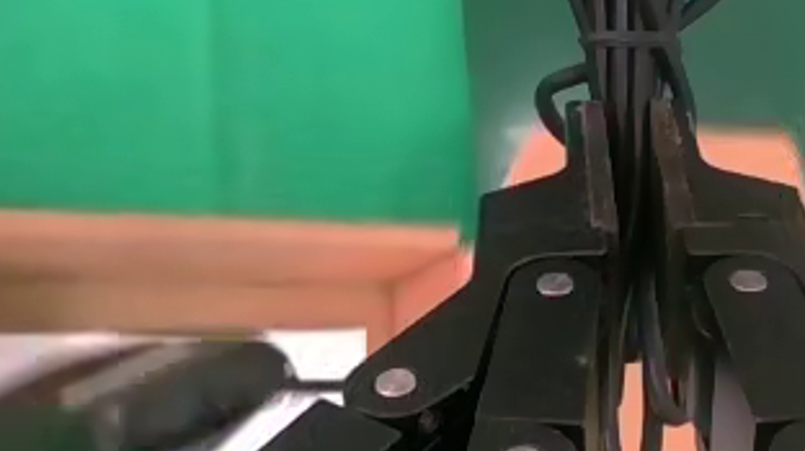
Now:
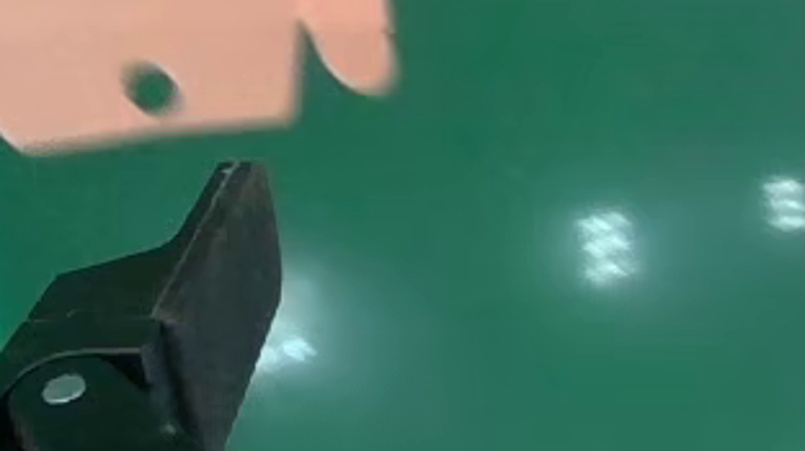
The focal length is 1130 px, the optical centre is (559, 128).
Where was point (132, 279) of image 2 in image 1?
on the gripper
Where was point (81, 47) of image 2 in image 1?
out of view
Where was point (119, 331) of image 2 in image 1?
on the gripper
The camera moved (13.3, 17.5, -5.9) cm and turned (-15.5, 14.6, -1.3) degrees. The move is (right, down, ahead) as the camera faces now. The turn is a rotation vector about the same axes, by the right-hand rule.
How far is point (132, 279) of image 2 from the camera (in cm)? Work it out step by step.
Match in image 1: it moves with the camera, so can't triangulate
Estimated depth ≈ 11.7 cm
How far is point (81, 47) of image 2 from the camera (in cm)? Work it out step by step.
Match in image 1: out of view, so can't triangulate
Estimated depth ≈ 43.2 cm
